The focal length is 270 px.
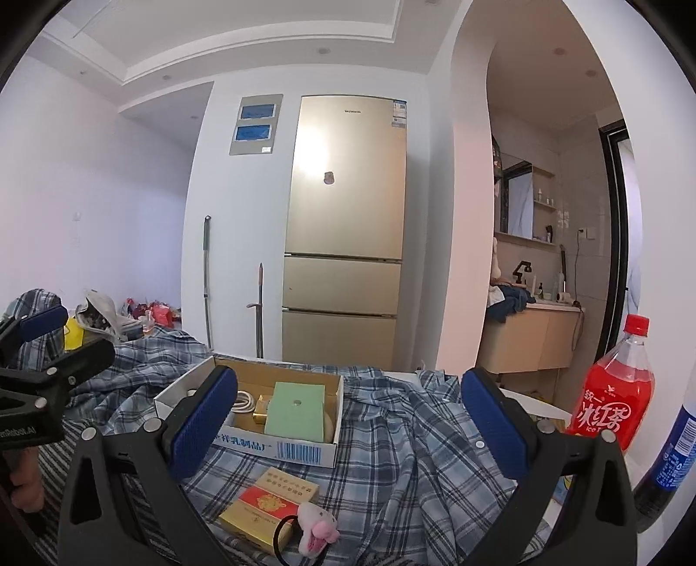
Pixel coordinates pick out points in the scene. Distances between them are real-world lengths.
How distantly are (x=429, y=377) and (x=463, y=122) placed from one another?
1344 mm

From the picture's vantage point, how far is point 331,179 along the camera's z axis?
44.22 inches

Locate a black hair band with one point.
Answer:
(317, 526)

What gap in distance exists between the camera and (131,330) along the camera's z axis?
0.509 meters

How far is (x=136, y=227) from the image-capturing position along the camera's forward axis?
2.348 m

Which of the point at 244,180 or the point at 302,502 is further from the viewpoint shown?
the point at 244,180

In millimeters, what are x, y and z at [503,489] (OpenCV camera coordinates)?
(176, 223, 198)

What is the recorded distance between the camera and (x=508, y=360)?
1.290m

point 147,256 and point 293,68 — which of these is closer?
point 293,68

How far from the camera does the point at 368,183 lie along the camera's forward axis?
112.5cm

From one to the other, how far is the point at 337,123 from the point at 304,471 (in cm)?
130.0

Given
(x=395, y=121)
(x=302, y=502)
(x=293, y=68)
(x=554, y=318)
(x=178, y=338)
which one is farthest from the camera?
(x=293, y=68)

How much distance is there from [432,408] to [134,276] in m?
3.354

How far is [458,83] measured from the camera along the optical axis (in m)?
1.097

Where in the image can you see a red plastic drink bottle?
(611, 392)

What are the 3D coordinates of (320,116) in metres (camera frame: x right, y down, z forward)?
(-0.127, -0.832, 1.083)

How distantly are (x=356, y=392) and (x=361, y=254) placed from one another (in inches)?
31.13

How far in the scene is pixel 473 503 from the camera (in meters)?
0.174

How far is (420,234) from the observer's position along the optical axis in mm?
1671
